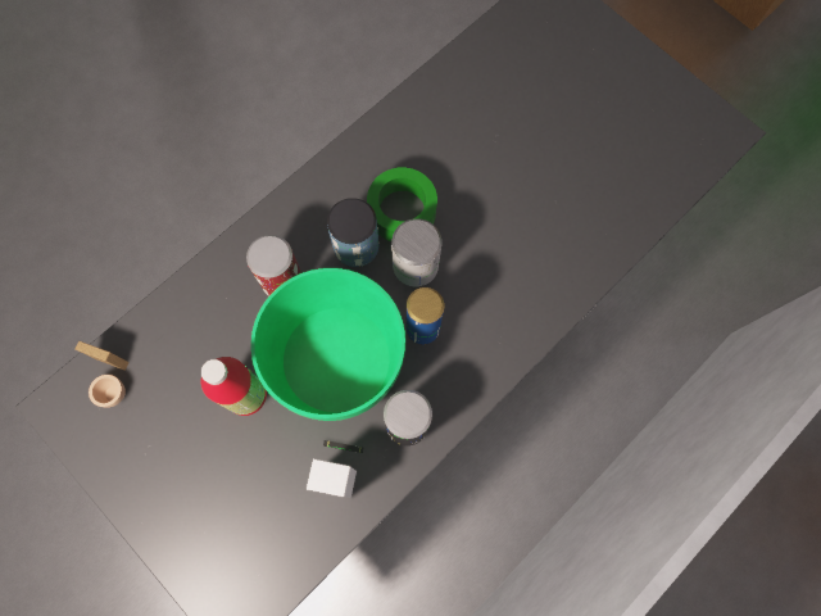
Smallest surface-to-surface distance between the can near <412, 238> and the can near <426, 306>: 42mm
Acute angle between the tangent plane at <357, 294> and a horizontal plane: 80°
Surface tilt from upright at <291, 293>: 4°
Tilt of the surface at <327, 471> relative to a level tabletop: 0°
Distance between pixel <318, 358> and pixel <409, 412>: 207mm
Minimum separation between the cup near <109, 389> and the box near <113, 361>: 15mm
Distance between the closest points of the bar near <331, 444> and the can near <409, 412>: 41mm
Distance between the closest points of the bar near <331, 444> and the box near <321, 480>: 27mm
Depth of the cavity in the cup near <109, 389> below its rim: 31mm
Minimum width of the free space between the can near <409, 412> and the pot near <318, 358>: 9mm
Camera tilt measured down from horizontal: 74°
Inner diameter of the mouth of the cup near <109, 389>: 38mm
